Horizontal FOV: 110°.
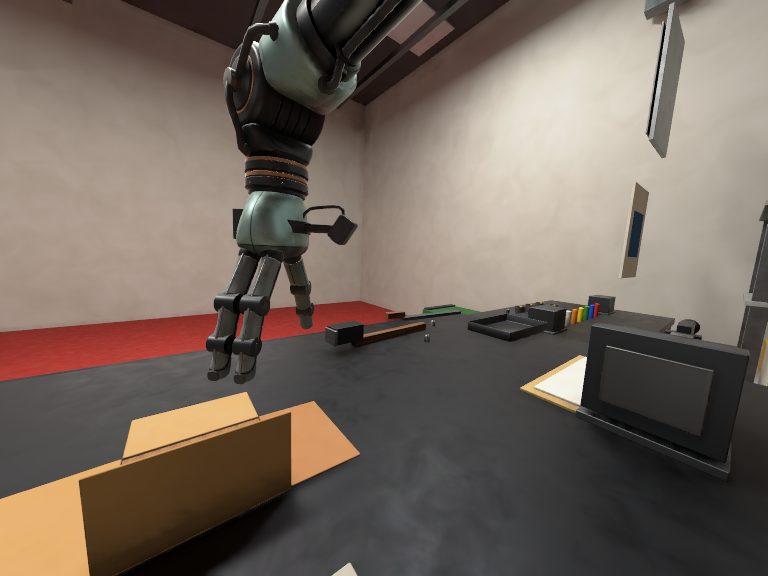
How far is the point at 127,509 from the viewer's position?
0.237 meters

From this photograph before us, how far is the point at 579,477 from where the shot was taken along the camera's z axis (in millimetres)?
368

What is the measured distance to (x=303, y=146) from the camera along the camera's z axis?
0.889 feet

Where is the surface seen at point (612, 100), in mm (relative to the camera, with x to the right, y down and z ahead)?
(2206, -1810, 2608)

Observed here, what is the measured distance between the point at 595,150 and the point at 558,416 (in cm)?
329.6

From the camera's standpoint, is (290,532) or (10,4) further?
(10,4)

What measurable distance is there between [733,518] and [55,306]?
18.760 ft

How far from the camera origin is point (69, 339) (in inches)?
123.90

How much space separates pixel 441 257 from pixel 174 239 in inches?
165.36

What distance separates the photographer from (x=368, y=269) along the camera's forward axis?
19.947 ft

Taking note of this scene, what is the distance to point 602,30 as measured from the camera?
264.3 cm

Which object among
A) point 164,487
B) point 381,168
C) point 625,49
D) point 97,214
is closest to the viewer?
point 164,487

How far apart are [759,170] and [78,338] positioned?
21.750ft

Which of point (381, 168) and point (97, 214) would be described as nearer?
point (97, 214)

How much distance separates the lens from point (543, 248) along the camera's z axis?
3.159 m

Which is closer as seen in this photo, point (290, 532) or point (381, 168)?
point (290, 532)

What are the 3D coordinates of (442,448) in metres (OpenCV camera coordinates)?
(0.089, 0.245, 0.413)

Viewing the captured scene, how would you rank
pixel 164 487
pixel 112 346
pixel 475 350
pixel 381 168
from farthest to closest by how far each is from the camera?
pixel 381 168, pixel 112 346, pixel 475 350, pixel 164 487

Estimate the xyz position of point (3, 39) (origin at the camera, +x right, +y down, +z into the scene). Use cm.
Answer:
(-430.8, -281.3, 305.8)

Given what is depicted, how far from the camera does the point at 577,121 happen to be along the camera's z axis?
283.9cm

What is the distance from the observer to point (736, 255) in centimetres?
207.2

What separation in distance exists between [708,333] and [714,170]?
1.302 m

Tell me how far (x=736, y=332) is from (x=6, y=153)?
7481mm
